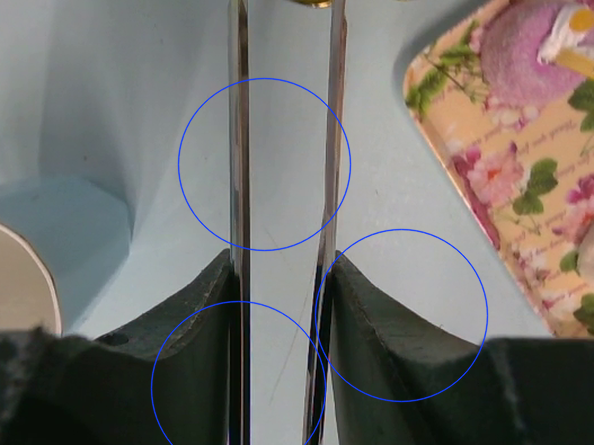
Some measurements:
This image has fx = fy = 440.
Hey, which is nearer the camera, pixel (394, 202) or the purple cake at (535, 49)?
the purple cake at (535, 49)
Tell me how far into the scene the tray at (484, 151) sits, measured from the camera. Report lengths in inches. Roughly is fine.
about 10 in
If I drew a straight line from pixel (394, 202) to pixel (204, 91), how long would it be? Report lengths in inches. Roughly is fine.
about 5 in
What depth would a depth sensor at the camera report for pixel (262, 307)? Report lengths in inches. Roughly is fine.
about 12 in
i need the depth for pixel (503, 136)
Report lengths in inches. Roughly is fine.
about 10 in
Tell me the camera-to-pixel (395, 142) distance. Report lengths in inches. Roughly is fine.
about 10 in
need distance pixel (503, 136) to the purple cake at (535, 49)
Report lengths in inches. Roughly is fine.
about 2 in
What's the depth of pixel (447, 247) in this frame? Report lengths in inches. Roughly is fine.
about 11 in
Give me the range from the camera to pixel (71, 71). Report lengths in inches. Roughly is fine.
about 10 in
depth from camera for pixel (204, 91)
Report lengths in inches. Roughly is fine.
about 10 in
